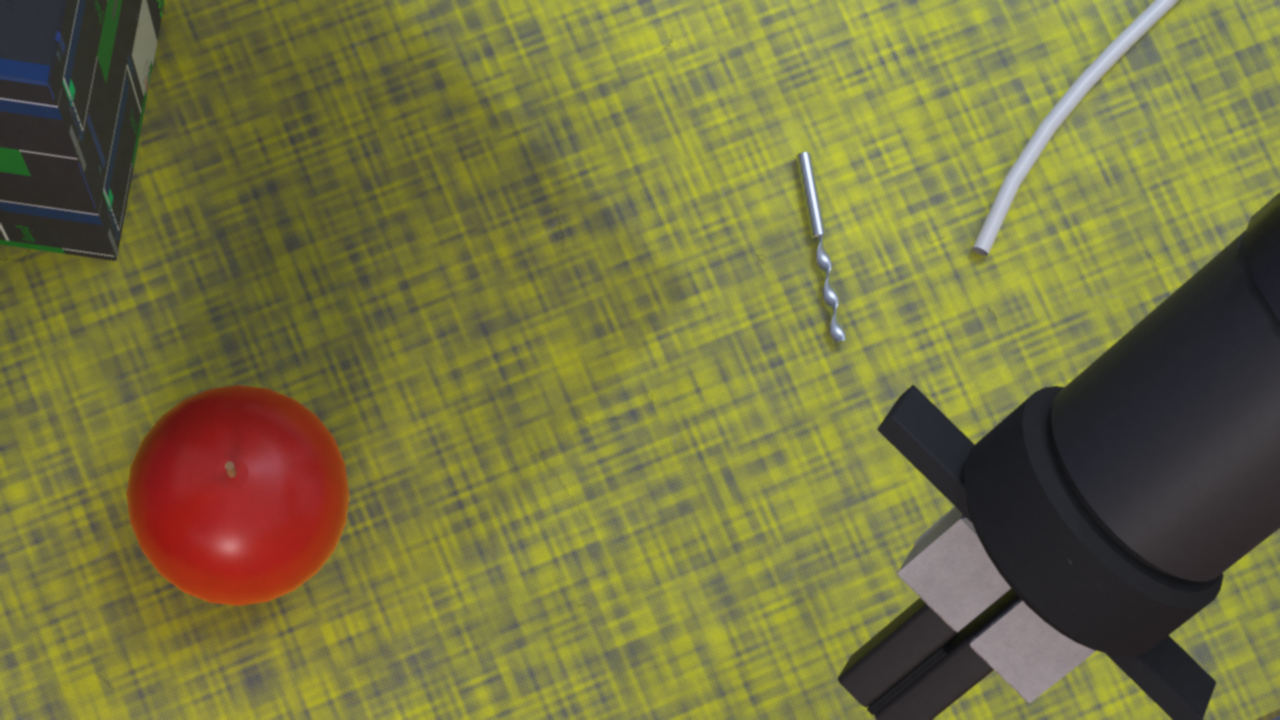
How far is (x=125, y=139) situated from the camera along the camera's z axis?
33.75 inches

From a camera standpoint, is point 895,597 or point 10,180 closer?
point 10,180

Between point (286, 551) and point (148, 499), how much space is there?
1.69 inches

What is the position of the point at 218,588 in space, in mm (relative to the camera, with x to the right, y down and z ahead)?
(-123, 67, 809)

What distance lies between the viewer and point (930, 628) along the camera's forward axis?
0.681 metres

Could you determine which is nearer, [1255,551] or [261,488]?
[261,488]

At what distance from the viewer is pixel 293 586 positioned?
0.820 meters

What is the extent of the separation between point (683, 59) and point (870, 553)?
0.569ft

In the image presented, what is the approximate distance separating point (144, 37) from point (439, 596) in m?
0.197

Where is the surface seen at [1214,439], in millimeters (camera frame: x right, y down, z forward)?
(127, 18, 611)

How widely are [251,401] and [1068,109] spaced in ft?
0.940

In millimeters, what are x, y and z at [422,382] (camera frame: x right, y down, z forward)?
(-69, 7, 872)

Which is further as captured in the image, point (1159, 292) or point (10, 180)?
point (1159, 292)

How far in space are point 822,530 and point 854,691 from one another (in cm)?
17.6

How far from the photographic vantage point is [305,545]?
2.654 feet

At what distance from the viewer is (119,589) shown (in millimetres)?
849

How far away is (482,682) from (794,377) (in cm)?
13.9

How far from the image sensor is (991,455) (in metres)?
0.651

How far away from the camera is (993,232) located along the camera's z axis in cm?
89.4

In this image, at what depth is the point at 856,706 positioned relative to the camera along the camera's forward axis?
85.7cm

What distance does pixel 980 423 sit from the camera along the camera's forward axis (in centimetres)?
88.3
